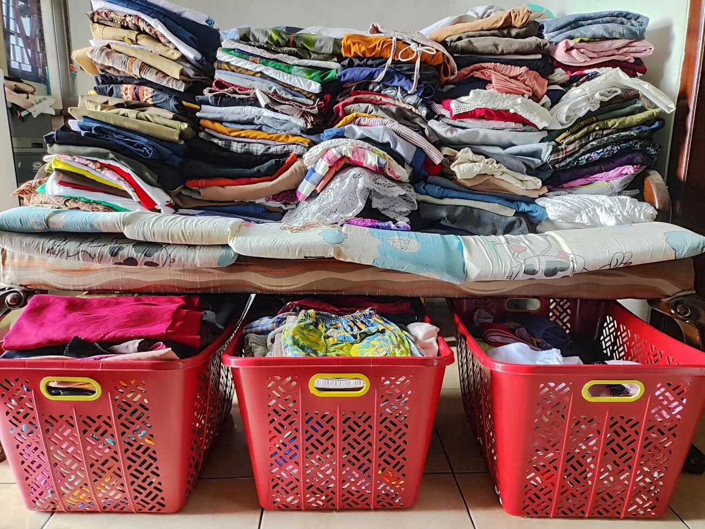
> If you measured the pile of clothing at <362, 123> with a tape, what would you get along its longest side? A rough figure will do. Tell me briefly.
Looks like 55in.
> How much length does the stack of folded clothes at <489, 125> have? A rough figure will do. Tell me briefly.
I'd guess 20in.
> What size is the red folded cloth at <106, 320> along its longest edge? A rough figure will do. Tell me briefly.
Estimated 13in.
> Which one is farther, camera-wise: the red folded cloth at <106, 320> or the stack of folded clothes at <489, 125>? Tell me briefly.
That's the stack of folded clothes.
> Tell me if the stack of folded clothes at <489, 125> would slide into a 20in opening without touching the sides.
yep
